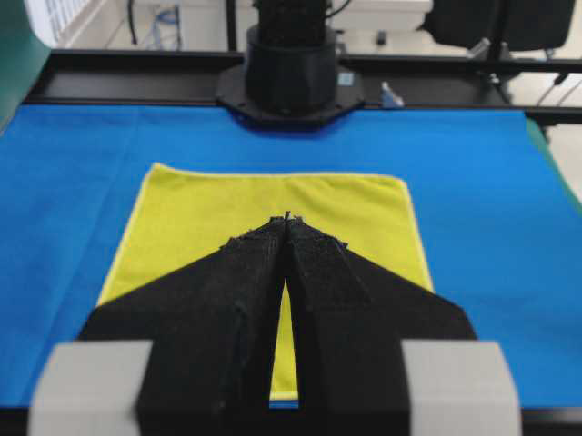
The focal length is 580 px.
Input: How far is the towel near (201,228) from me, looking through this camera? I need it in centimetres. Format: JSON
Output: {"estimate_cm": 57.4}
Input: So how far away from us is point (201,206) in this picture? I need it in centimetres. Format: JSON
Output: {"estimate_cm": 60.8}
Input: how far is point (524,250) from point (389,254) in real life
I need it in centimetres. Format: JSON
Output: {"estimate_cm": 13.8}
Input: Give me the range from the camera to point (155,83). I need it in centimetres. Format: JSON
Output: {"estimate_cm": 84.9}
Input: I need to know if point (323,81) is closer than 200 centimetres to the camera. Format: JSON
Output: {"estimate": true}
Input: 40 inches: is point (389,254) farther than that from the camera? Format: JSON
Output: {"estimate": false}
